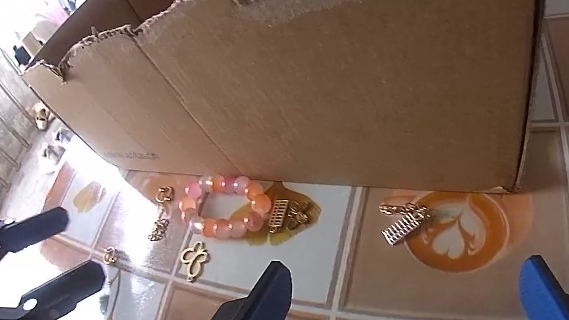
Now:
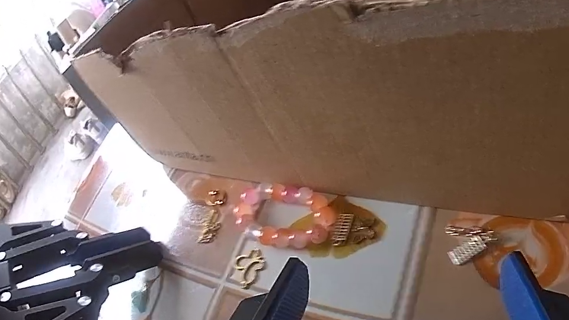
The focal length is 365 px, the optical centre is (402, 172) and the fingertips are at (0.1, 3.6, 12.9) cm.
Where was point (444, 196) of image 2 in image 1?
[371, 174]
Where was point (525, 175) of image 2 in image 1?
[449, 146]
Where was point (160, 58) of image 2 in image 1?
[92, 63]
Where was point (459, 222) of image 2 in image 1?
[392, 200]
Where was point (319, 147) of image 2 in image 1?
[244, 134]
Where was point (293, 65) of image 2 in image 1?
[202, 55]
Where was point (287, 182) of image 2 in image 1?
[225, 173]
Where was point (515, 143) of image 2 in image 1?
[431, 113]
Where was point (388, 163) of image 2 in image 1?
[310, 145]
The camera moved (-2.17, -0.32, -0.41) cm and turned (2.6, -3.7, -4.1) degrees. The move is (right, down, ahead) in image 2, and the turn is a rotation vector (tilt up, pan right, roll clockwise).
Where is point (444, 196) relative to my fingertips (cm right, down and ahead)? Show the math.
Same point in image 1: (371, 174)
Lens distortion: small
With the camera's turn undone = (371, 174) rotated by (-2.6, 3.7, 4.1) degrees = (394, 189)
Disparity in x = 394 - 444 = -50 px
Pixels from centre = 394 - 402 = -8 px
Depth = (focal length * move right - pixels from centre * move ahead) / disparity = (365 * (-2.17) - (-8) * (-0.41)) / (-50) = (-792.05 - 3.28) / (-50) = -795.33 / (-50) = 15.9 cm
Right of the camera = (x - centre x) * depth / focal length = (444 - 402) * 15.9 / 365 = 1.8 cm
Down from the camera = (y - centre y) * depth / focal length = (196 - 172) * 15.9 / 365 = 1.0 cm
From the fingertips = (right, down, depth) - fingertips = (1.8, 1.0, 15.9) - (0.1, 3.6, 12.9) = (1.7, -2.6, 3.0) cm
Between the fingers? no
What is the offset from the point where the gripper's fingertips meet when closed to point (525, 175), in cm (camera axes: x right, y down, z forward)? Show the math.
Same point in image 1: (449, 146)
Lens distortion: too large to triangulate
Depth by eye: about 13.7 cm
Right of the camera: about 4.8 cm
Down from the camera: about 0.1 cm
From the fingertips = (right, down, depth) - fingertips = (4.8, 0.1, 13.7) - (0.1, 3.6, 12.9) = (4.7, -3.5, 0.8) cm
Between the fingers? no
